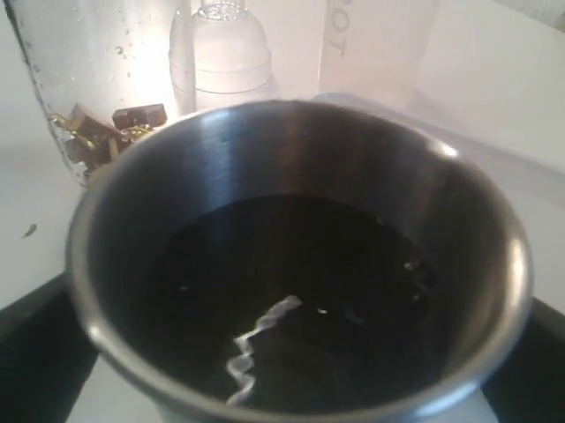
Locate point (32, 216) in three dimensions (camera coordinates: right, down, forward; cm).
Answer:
(-14.8, 1.4, 26.1)

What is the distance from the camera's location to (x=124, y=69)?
0.22 m

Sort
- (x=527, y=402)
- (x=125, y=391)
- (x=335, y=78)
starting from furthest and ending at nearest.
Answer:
(x=335, y=78), (x=125, y=391), (x=527, y=402)

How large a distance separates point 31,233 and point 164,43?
13.3 centimetres

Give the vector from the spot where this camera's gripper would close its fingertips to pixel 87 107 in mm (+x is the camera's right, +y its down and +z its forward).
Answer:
(-101, -77, 105)

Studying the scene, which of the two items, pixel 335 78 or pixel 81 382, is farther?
pixel 335 78

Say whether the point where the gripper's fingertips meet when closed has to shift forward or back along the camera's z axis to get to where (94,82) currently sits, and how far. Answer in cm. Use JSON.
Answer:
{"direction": "forward", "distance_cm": 9.6}

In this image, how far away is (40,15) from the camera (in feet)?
0.63

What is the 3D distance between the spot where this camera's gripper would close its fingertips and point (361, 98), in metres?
0.31

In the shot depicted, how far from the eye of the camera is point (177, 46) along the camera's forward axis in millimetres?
232

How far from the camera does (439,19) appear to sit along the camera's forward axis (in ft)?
1.97

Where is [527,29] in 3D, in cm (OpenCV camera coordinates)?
(33.0, -22.0, 58.9)

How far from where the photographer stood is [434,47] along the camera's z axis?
20.40 inches

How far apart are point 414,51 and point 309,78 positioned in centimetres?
10.0

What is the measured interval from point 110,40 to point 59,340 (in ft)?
0.50

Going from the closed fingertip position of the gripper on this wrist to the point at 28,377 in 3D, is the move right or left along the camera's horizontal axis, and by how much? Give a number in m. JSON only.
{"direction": "left", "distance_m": 0.051}

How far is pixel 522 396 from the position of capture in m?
0.09

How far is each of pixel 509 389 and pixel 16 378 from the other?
0.10m

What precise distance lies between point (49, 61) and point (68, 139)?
4.8cm

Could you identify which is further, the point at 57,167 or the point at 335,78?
the point at 335,78

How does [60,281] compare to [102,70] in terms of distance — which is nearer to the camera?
[60,281]

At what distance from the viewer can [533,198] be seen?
0.29m

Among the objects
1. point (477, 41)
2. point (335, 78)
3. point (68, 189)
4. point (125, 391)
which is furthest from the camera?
point (477, 41)

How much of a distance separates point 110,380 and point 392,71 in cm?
32.6

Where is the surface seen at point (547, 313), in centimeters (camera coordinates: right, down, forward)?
(5.5, 2.5, 9.1)

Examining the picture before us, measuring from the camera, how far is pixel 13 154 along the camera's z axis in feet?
1.02

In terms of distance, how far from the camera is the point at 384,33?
0.36m
